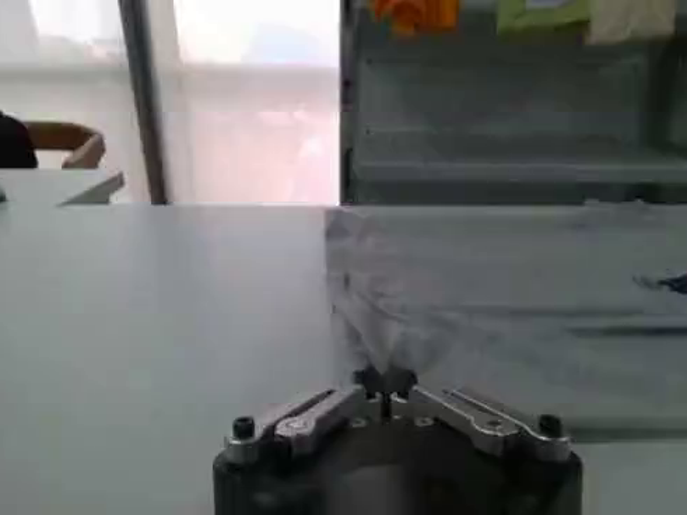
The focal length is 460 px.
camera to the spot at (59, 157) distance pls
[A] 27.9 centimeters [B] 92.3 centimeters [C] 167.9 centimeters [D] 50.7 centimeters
[C]
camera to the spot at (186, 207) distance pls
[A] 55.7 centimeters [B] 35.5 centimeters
[A]
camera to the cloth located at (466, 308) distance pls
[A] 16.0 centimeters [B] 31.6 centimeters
[B]
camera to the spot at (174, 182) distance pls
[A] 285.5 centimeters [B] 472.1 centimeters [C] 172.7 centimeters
[C]
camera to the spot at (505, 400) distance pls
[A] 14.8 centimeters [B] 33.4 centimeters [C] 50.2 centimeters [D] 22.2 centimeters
[D]
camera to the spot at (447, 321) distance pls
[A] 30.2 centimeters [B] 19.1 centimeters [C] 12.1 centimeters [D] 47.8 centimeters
[A]
